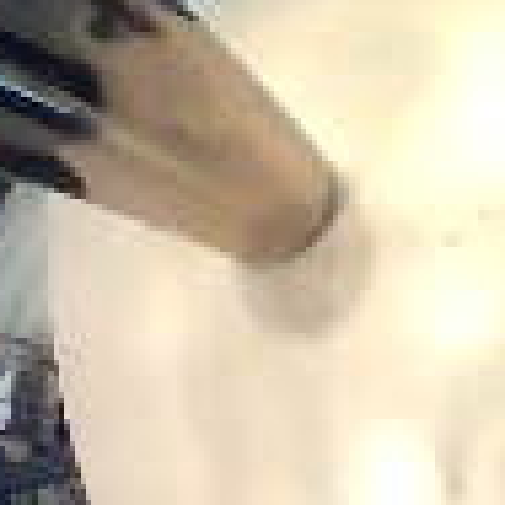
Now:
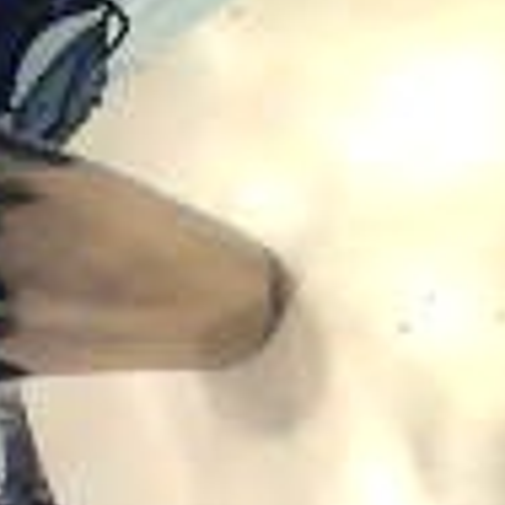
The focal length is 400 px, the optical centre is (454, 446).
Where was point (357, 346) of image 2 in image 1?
[403, 259]
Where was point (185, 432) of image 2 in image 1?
[214, 333]
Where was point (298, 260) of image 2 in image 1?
[351, 178]
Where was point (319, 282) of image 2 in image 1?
[374, 197]
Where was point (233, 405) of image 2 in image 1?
[268, 304]
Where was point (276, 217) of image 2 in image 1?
[340, 137]
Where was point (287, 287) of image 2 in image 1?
[340, 199]
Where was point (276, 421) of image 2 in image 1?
[310, 324]
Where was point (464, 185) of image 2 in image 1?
out of view
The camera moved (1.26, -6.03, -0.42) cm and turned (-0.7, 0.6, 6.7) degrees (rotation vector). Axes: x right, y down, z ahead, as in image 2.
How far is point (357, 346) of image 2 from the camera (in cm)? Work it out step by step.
Same point in image 1: (403, 259)
Lens distortion: too large to triangulate
Estimated depth ≈ 26.6 cm
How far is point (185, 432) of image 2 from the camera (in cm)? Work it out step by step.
Same point in image 1: (214, 333)
Lens distortion: too large to triangulate
Estimated depth ≈ 28.8 cm
